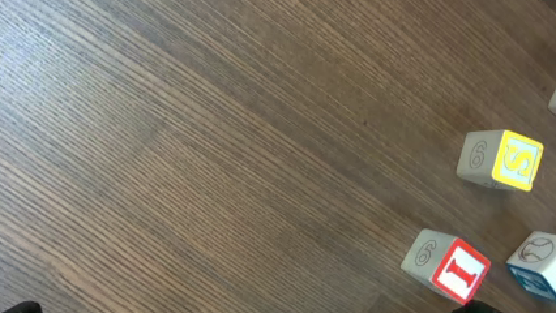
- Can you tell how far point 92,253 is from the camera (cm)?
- about 21.5 centimeters
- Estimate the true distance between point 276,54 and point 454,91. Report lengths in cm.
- about 11.9 centimeters
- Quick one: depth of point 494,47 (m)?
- about 0.285 meters
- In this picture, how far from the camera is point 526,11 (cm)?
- about 29.2 centimeters
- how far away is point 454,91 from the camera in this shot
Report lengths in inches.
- about 10.9 inches
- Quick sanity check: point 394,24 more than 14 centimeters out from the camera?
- yes
